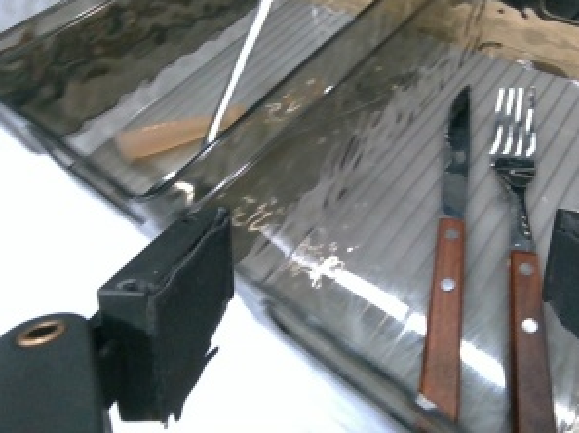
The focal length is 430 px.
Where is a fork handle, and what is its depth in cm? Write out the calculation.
Location: (529, 342)
Edge pixels: (511, 342), (544, 340)
Apparent span = √((544 − 511)² + (342 − 340)²) = 33 px
Real span ≈ 1.3 cm
Distance = focal length × real span ÷ apparent span = 430 × 1.3 ÷ 33 = 16.9 cm
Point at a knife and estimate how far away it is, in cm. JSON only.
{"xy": [439, 383], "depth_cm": 16.9}
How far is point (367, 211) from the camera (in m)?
0.235
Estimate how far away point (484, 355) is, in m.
0.185
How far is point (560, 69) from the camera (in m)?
0.289
